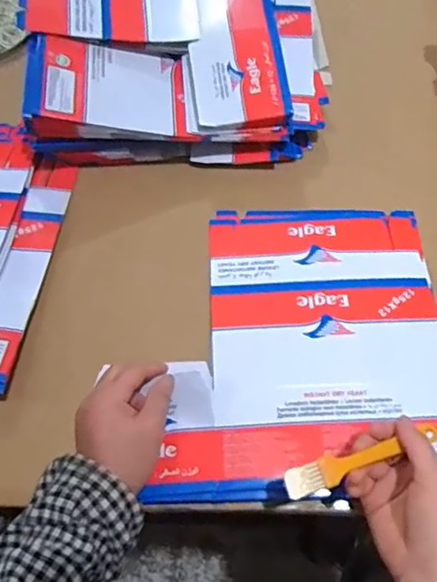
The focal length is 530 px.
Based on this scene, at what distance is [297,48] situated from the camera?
0.662m

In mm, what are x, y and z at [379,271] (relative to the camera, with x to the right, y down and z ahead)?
(175, -22, 573)

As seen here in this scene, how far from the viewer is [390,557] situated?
42.1 cm

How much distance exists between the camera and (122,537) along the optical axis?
1.353 ft

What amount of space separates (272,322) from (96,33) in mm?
391

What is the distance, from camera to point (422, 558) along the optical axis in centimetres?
39.9

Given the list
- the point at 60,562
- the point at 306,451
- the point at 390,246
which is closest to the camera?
the point at 60,562

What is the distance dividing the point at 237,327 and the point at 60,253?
0.718 feet

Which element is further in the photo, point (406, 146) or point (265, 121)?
point (406, 146)

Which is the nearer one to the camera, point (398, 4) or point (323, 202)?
point (323, 202)

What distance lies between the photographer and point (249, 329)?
544mm

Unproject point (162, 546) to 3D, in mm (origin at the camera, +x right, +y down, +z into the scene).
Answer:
(-113, 523, 1140)

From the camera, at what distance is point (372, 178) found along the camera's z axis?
2.175 ft

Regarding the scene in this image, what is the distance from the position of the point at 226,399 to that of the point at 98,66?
1.306 feet

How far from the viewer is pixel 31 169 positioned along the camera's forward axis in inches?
25.61

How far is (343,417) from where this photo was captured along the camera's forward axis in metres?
0.496

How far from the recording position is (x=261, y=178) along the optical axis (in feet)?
2.145

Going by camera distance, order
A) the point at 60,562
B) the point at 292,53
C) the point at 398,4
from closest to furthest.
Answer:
1. the point at 60,562
2. the point at 292,53
3. the point at 398,4

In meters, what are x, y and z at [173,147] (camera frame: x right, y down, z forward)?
(-0.056, -0.178, 0.655)

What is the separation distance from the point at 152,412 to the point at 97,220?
0.255 metres

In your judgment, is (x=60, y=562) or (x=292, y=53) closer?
(x=60, y=562)

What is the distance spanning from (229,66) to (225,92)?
33 mm

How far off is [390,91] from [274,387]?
1.482ft
